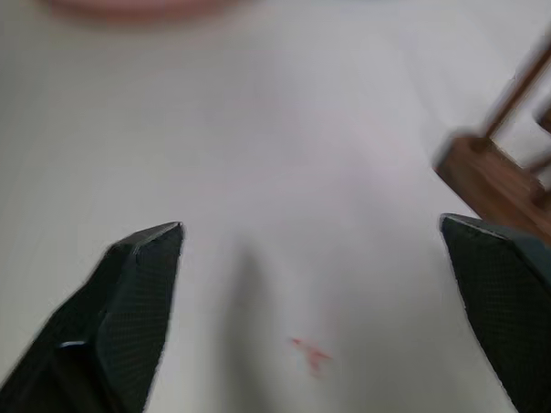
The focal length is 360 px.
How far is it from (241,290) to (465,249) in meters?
0.084

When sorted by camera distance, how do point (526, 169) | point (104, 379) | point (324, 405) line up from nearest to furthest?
point (104, 379), point (324, 405), point (526, 169)

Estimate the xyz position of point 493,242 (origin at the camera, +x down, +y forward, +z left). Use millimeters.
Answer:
(8, 76, -47)

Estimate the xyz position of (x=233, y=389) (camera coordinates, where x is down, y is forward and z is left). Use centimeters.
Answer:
(6.2, 12.0, 1.4)

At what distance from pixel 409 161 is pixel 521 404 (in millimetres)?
145

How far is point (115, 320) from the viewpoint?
6.1 cm

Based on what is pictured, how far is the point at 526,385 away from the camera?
2.55 inches

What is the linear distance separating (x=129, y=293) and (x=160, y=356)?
22mm

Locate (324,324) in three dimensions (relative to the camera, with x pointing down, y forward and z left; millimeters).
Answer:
(45, 137, -19)

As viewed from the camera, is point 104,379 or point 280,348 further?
point 280,348

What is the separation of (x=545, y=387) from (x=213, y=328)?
100mm

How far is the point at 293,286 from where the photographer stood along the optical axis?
145 millimetres

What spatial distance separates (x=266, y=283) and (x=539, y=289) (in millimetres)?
98

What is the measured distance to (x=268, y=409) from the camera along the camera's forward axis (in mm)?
119

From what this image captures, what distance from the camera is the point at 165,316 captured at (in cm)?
8.5

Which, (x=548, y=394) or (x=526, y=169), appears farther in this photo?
(x=526, y=169)

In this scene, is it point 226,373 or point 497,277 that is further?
point 226,373

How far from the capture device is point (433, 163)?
19.7 centimetres

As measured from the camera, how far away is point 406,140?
8.01 inches

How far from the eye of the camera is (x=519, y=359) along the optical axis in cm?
6.7

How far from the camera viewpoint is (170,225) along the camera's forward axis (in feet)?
0.317

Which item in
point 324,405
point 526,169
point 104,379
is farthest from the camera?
point 526,169

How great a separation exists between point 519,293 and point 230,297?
9.8 centimetres
